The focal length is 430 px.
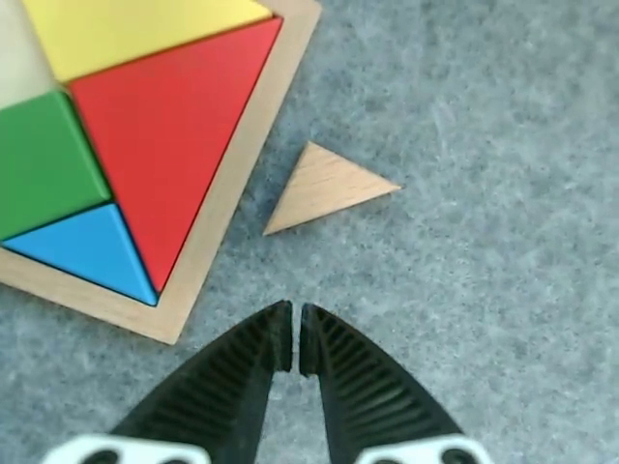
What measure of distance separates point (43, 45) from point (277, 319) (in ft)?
0.355

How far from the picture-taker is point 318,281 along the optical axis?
0.493 feet

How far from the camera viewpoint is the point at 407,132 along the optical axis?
0.151 m

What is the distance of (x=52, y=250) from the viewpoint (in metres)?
0.134

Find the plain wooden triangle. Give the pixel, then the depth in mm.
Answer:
(324, 186), 141 mm

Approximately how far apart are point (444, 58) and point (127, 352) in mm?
147

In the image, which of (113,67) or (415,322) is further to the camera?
(415,322)

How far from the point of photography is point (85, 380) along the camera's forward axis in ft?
0.473

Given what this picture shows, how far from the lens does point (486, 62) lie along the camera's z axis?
0.153m

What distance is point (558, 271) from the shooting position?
159mm

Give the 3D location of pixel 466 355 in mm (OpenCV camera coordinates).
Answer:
(52, 44, 157)

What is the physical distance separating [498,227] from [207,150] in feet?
0.340

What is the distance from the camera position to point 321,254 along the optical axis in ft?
0.492

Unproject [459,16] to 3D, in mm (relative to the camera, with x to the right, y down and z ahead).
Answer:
(48, -75, 152)

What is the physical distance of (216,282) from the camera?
14.8 cm

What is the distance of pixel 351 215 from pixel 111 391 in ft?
0.326

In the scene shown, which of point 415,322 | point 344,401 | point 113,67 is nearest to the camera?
point 344,401

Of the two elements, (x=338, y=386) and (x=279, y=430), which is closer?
(x=338, y=386)
